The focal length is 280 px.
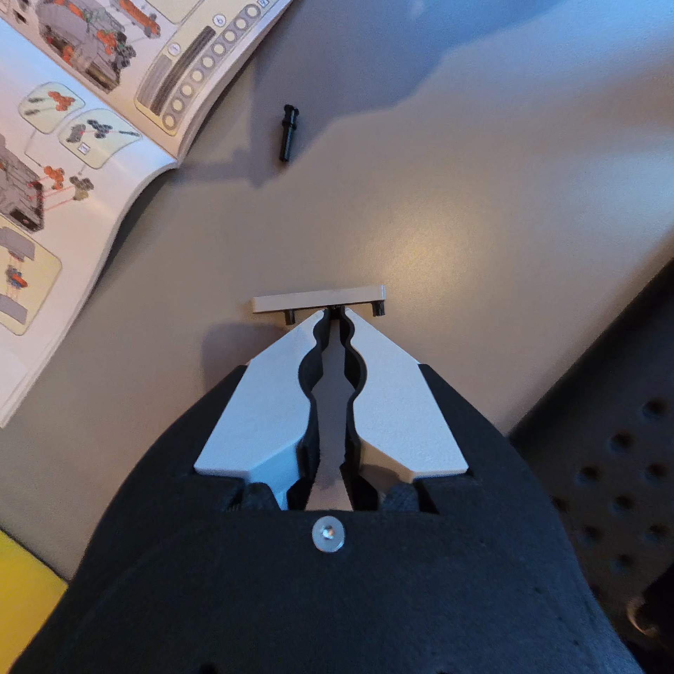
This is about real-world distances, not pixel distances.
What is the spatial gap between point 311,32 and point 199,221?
0.109 m

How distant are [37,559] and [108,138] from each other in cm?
24.2

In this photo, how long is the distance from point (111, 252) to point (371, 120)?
15.4 centimetres

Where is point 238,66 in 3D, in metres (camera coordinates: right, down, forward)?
(-0.048, -0.132, 0.139)

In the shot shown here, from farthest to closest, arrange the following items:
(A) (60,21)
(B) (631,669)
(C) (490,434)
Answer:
(A) (60,21) > (C) (490,434) > (B) (631,669)

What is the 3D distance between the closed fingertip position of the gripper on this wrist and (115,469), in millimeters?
159

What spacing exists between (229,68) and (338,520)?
189mm

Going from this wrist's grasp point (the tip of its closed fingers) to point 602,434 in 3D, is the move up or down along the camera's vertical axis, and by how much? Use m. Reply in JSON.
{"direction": "down", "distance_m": 0.061}

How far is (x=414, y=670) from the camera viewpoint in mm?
37

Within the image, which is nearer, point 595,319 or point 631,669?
point 631,669

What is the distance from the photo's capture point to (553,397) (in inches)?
6.00

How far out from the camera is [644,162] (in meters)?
0.145

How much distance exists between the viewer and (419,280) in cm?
15.3

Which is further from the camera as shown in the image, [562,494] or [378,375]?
[562,494]

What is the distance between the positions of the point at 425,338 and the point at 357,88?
13.3cm

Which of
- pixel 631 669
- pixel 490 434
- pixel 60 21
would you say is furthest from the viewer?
pixel 60 21

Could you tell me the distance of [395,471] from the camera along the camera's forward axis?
0.213ft

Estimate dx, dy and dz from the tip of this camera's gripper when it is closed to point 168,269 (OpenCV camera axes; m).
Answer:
(-0.091, -0.022, 0.001)

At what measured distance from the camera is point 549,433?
0.143 m

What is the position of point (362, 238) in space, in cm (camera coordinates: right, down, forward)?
(1.4, -5.3, 15.1)

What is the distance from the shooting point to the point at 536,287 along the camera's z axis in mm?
152

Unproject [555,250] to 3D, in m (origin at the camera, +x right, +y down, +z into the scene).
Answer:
(0.116, -0.046, 0.150)

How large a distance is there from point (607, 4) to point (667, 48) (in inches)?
1.44

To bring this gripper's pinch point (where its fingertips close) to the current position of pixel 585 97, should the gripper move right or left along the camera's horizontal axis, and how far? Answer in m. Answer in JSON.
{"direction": "right", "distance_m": 0.125}

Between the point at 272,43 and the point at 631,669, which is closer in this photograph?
the point at 631,669

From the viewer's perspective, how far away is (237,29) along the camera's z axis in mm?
135

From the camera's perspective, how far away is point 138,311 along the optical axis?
156 mm
